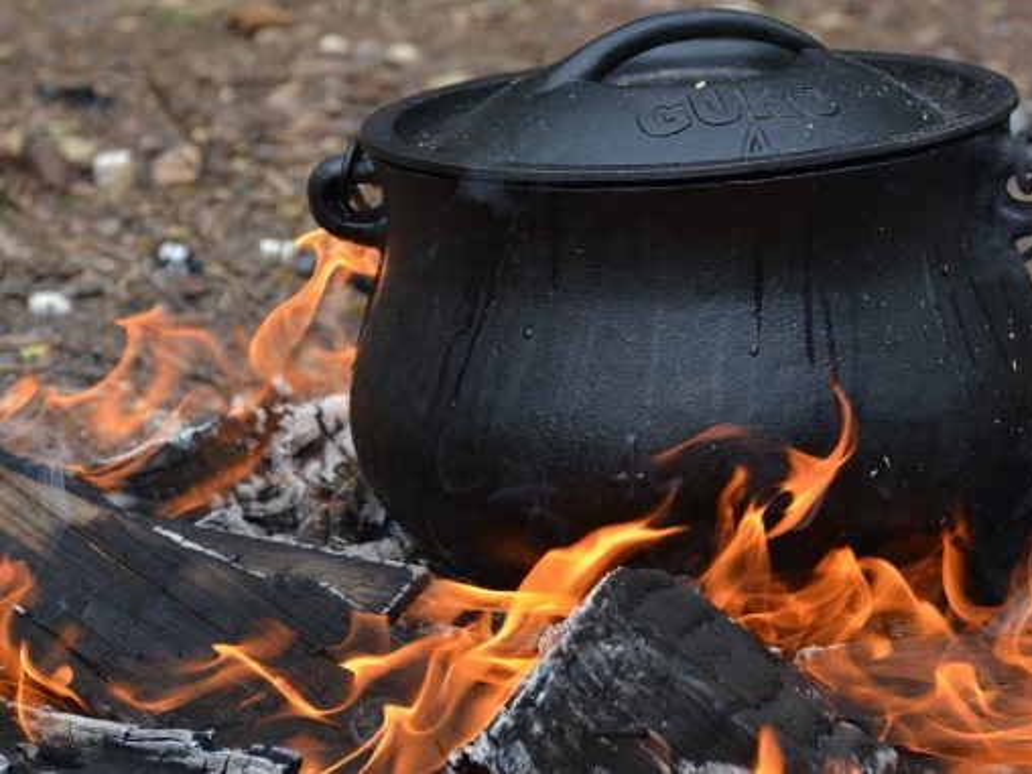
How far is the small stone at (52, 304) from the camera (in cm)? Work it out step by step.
Opposite edges: (27, 303), (72, 303)
Actual size ≈ 13.1 cm
Size in pixels = 72 - 27 = 45 px
Focal length ≈ 1590 px
Depth = focal length × actual size / size in pixels = 1590 × 13.1 / 45 = 462.9 cm
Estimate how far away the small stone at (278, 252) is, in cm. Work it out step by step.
Opposite edges: (258, 247), (300, 252)
Actual size ≈ 13.1 cm
Size in pixels = √((300 - 258)² + (252 - 247)²) = 42 px
Depth = focal length × actual size / size in pixels = 1590 × 13.1 / 42 = 495.9 cm
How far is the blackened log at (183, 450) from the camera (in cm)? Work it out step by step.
Opposite edges: (89, 482), (280, 408)
Actual size ≈ 40.7 cm
Size in pixels = √((280 - 89)² + (482 - 408)²) = 205 px
Depth = focal length × actual size / size in pixels = 1590 × 40.7 / 205 = 315.7 cm
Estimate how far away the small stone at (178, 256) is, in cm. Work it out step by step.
Opposite edges: (154, 254), (203, 267)
Actual size ≈ 15.4 cm
Size in pixels = √((203 - 154)² + (267 - 254)²) = 51 px
Depth = focal length × actual size / size in pixels = 1590 × 15.4 / 51 = 480.1 cm
